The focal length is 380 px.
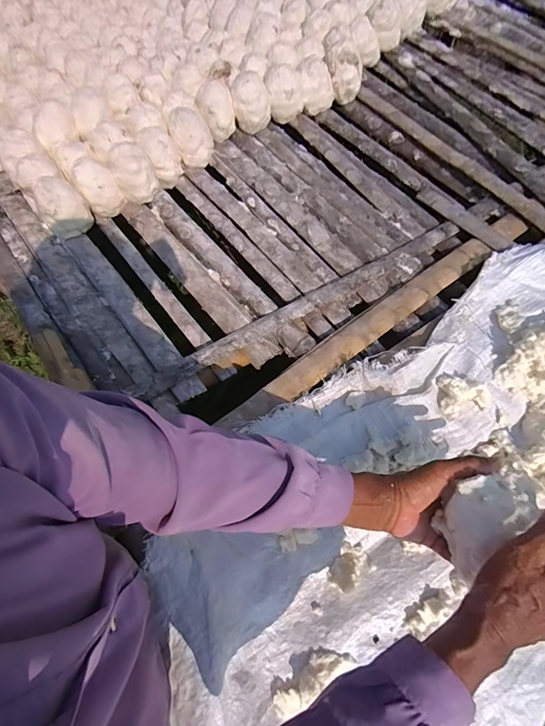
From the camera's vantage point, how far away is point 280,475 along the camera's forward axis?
0.370m

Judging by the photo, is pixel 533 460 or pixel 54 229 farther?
pixel 54 229

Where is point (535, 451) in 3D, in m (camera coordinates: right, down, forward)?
(0.361, 0.124, 0.556)

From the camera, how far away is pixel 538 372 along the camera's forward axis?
23.81 inches

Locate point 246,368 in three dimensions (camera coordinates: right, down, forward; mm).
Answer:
(-50, 12, 693)

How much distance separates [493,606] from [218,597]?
11.45 inches

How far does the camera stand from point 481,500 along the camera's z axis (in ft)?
1.247

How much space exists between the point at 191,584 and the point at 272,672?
5.48 inches

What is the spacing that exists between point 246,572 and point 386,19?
1.225 m

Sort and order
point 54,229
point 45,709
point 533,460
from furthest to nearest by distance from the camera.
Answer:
point 54,229 → point 533,460 → point 45,709

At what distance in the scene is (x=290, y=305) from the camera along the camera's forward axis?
0.684 metres

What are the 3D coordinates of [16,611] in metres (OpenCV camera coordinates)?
(-0.116, 0.113, 0.161)

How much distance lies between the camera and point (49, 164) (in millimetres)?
679

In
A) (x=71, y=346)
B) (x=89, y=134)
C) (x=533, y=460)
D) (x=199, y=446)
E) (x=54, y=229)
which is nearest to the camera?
(x=199, y=446)

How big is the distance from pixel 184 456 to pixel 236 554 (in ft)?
0.809

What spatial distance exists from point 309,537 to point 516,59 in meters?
1.230

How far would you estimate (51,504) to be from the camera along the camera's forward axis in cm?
20.0

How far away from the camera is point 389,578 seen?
1.639 ft

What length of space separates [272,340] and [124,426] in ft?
1.398

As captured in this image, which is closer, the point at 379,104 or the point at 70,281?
the point at 70,281

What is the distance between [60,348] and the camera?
1.985 feet

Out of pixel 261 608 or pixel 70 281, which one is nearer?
pixel 261 608

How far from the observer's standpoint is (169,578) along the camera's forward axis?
1.489ft
